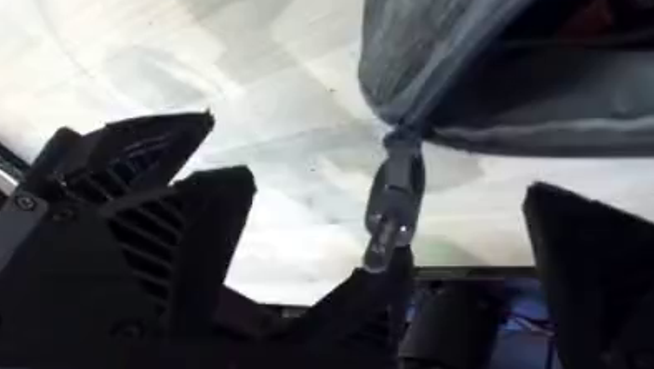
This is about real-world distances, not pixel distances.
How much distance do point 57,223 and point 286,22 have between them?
17.9 cm

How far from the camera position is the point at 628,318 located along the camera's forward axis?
0.12 metres

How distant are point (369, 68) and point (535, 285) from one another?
10.53 inches

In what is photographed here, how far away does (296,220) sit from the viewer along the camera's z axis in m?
0.50

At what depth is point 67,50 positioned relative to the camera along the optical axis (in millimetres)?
404

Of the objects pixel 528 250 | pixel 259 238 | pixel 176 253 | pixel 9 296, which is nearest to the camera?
pixel 9 296

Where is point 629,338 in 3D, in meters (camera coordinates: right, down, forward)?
(0.057, 0.029, 0.111)

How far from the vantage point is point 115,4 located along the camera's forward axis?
342 mm

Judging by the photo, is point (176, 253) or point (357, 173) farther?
point (357, 173)

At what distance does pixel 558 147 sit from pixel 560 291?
0.119 feet

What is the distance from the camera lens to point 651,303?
0.12 metres

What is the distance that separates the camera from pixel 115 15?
35.1 centimetres

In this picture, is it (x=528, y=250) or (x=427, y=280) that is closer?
(x=528, y=250)

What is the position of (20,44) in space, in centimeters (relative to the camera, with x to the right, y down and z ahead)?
(-20.3, -9.4, 41.9)

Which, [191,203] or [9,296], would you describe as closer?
[9,296]

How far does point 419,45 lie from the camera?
15.5cm

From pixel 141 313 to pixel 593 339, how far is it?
93 millimetres

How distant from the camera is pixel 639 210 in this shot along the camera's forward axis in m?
0.32

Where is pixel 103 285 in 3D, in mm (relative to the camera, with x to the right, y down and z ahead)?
(-46, 21, 131)

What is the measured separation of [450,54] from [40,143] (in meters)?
0.50

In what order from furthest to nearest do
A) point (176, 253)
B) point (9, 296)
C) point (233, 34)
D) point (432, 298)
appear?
point (432, 298) → point (233, 34) → point (176, 253) → point (9, 296)

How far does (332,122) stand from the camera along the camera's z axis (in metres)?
0.36

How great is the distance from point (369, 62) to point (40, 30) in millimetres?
288
